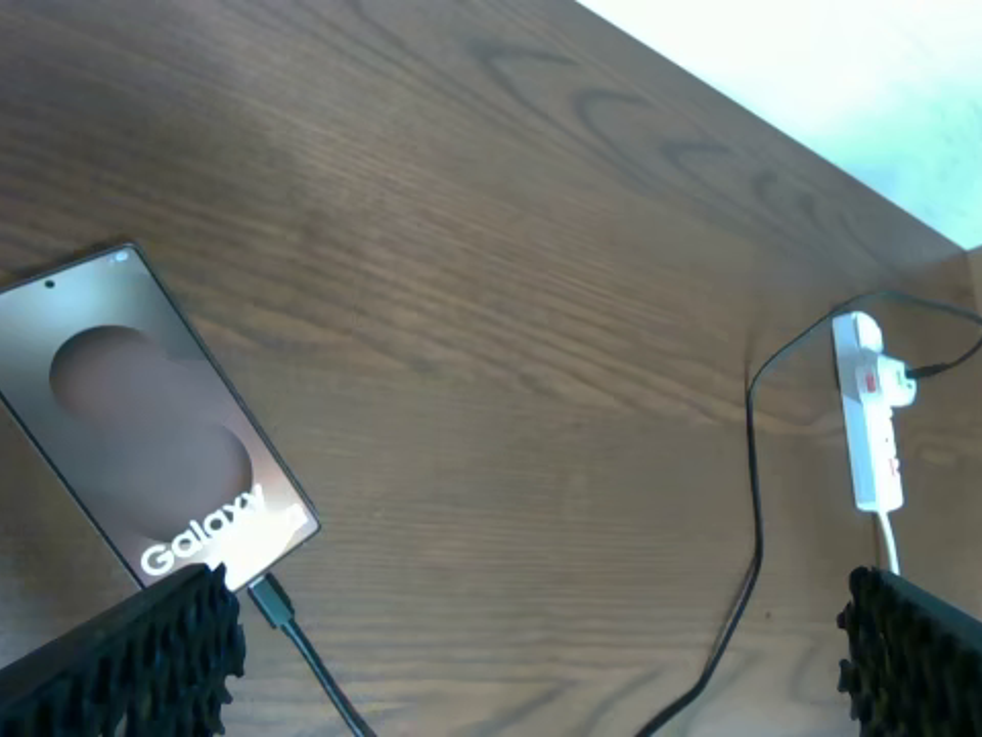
Put a dot at the midpoint of the white adapter at x=878, y=387 and the phone at x=82, y=344: is the phone at x=82, y=344 to the dot's right or left? Format: JSON

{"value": "left"}

If someone who confuses left with right were asked to point at the object on the right here, which would they point at, the white adapter at x=878, y=387 or the phone at x=82, y=344? Format: JSON

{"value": "the phone"}

Which would a lidar pulse from the camera bounce back from sooner: the white adapter at x=878, y=387 or the phone at x=82, y=344? Format: JSON

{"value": "the phone"}

